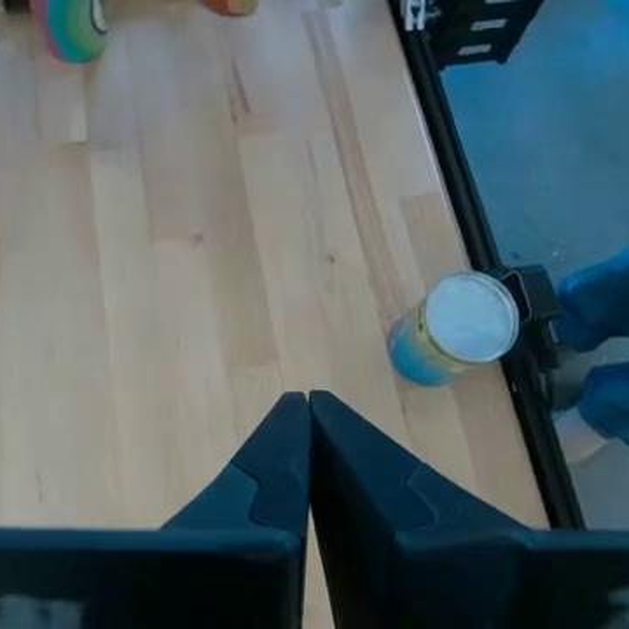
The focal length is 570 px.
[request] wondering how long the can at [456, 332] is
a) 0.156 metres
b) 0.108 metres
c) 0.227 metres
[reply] b) 0.108 metres
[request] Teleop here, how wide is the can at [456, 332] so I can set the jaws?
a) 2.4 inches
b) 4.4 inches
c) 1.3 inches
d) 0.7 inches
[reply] a) 2.4 inches
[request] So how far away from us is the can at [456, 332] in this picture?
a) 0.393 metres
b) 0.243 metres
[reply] a) 0.393 metres
